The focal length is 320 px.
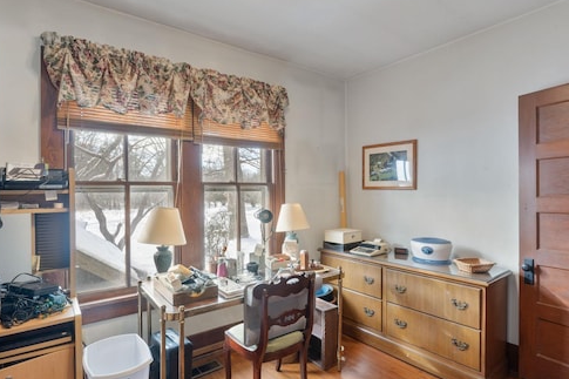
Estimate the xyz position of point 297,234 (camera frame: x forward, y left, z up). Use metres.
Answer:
(3.37, -0.14, -0.47)

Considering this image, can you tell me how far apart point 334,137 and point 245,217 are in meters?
1.41

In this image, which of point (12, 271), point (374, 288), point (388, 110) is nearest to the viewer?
point (12, 271)

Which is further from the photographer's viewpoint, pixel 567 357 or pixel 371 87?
pixel 371 87

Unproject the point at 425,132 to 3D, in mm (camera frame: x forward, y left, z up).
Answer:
(3036, -1327, 536)

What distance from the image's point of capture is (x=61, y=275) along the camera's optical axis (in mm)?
2061

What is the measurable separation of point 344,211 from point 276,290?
1.93 m

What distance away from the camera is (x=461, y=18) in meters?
2.45

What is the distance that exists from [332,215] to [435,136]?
1331 millimetres

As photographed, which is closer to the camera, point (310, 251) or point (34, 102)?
point (34, 102)

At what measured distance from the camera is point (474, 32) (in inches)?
105

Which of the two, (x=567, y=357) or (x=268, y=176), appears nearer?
(x=567, y=357)

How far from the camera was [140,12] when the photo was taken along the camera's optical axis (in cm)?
235

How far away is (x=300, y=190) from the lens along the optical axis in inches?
132

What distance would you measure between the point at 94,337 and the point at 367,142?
9.84 ft

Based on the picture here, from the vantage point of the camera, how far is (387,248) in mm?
3064

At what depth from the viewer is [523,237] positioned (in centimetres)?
234

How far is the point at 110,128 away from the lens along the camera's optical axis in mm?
2256

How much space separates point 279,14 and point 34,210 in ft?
6.54

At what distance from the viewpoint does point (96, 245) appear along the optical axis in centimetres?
231

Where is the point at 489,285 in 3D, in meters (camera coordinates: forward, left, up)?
(2.18, -1.41, -0.66)

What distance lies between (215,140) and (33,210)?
4.55 ft

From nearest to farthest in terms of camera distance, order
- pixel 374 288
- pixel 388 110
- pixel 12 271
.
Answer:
1. pixel 12 271
2. pixel 374 288
3. pixel 388 110
